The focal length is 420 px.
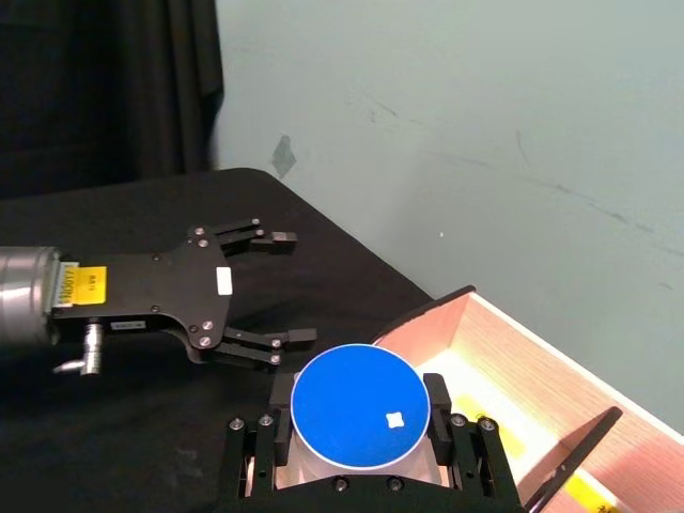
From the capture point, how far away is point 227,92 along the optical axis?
80.5 cm

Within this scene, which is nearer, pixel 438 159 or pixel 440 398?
pixel 440 398

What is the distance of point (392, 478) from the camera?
0.112 meters

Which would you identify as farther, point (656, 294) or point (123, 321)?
point (656, 294)

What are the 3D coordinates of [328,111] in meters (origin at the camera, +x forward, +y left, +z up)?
(0.583, 0.015, 0.201)

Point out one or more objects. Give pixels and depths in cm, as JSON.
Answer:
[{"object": "black fabric curtain", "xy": [106, 84], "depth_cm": 75.9}]

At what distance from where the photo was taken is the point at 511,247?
41.5 cm

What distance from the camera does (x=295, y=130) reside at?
0.660 metres

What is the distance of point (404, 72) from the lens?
0.463 meters

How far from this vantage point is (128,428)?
0.320 meters

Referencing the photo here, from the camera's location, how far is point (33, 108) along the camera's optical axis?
26.77 inches

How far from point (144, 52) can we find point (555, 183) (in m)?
0.714

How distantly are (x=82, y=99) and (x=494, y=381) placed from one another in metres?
0.804

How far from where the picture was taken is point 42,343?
0.741 feet

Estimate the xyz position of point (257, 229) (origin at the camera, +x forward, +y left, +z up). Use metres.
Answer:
(0.303, 0.059, 0.020)

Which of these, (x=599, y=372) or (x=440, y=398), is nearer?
(x=440, y=398)

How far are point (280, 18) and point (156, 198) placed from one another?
1.053 ft

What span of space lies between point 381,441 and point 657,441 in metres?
0.176
